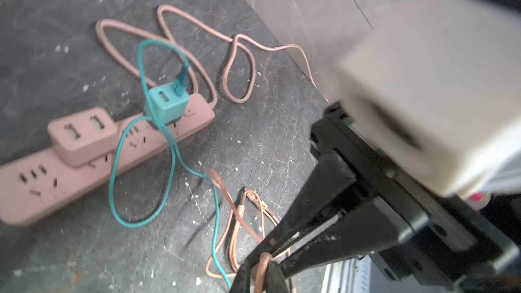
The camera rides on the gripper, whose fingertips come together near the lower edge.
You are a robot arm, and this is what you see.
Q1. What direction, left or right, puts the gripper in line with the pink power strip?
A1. left

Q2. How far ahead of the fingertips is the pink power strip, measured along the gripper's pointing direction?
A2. approx. 7.4 cm

